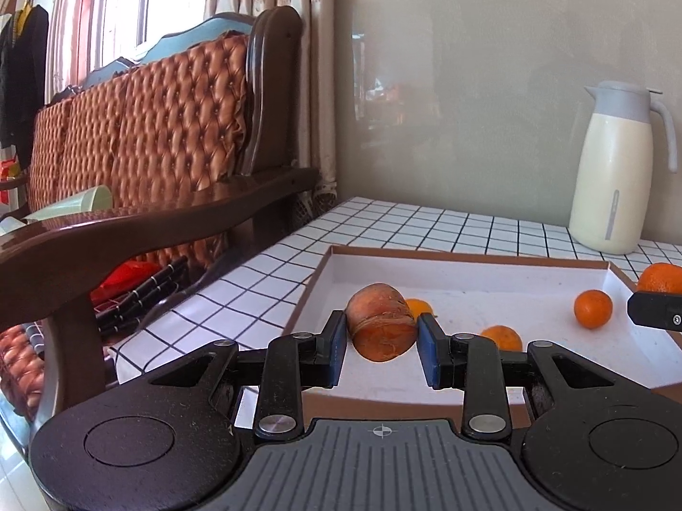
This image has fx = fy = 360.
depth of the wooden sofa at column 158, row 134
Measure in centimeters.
66 cm.

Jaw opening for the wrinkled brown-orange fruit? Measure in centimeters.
3 cm.

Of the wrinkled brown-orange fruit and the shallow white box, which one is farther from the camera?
The shallow white box.

